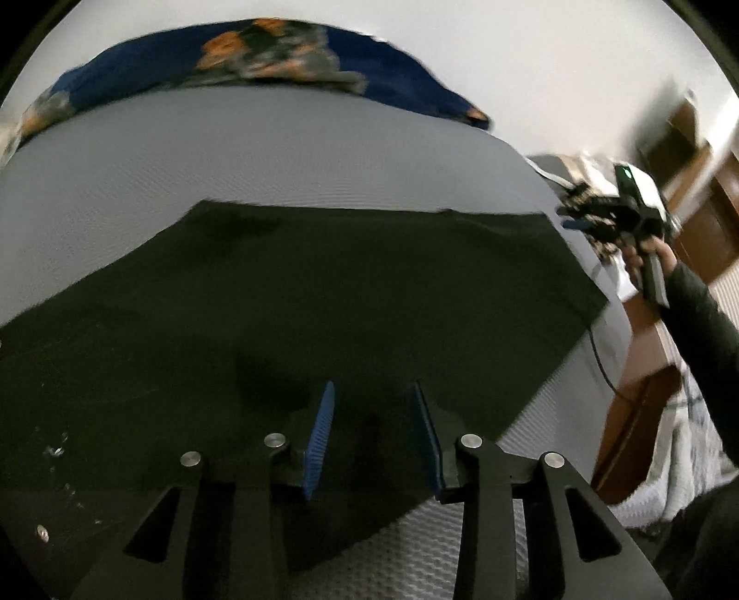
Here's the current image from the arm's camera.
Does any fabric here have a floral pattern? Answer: Yes, the fabric at the top has a floral pattern.
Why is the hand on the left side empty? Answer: The visible hand is actually on the right side, and it is holding a black device.
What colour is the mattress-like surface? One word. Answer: Grey
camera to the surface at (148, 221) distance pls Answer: 6.4 inches
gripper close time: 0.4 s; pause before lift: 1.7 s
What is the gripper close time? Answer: The gripper close time is 0.4 s.
